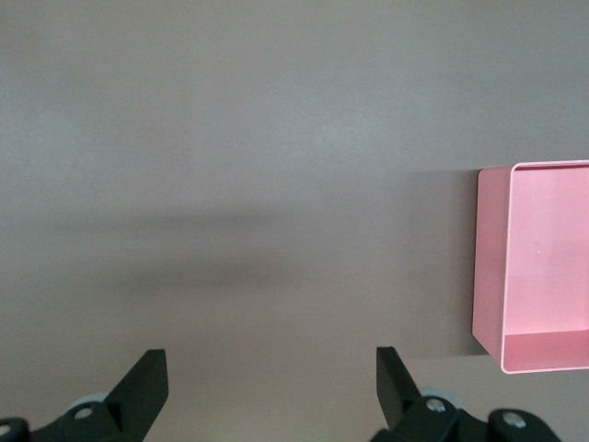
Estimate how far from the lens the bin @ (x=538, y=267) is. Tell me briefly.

The distance between the lens and the bin @ (x=538, y=267) is 62.3 cm.

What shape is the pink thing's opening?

It looks rectangular with slightly rounded corners.

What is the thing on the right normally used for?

It is normally used for holding or storing small items.

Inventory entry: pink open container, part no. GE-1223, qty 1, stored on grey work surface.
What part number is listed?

GE-1223

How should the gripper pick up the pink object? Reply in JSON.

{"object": "pink container", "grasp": "pinch one side wall at the rim", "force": "gentle", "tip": "keep it level when lifting"}

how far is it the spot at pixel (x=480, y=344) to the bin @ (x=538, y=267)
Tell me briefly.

The real-world distance between the spot at pixel (x=480, y=344) and the bin @ (x=538, y=267) is approximately 17.2 cm.

